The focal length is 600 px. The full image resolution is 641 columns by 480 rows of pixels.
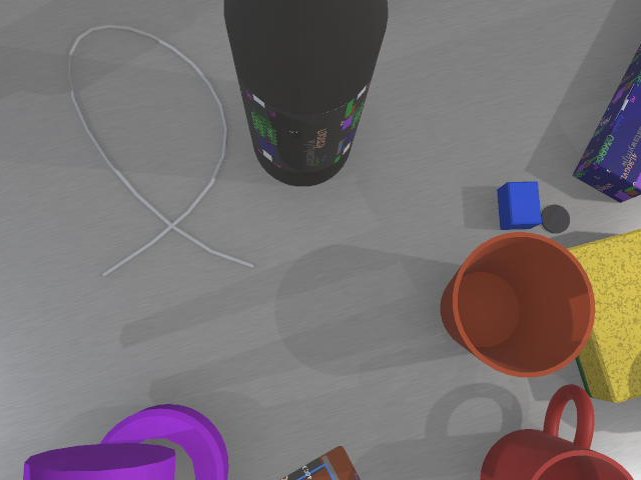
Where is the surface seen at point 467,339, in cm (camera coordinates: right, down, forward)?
(8.7, 5.9, 35.4)

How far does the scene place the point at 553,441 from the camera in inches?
15.03

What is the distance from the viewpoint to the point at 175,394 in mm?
426

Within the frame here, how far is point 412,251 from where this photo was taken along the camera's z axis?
449mm

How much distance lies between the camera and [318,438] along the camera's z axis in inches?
16.73

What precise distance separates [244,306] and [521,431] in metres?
0.218

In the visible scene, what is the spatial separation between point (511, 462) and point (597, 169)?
21.7cm

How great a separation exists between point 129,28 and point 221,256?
19.3 centimetres

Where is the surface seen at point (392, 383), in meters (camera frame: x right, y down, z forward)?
(0.052, 0.104, 0.433)

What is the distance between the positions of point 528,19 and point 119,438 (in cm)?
43.9

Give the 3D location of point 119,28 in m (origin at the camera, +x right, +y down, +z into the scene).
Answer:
(-0.155, -0.164, 0.465)

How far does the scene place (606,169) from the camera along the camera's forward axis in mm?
428

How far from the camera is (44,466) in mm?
256

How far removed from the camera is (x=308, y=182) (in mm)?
442

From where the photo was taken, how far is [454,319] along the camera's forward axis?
1.180ft

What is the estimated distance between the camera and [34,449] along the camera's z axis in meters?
0.416

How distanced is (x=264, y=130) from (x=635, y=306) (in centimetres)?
28.0
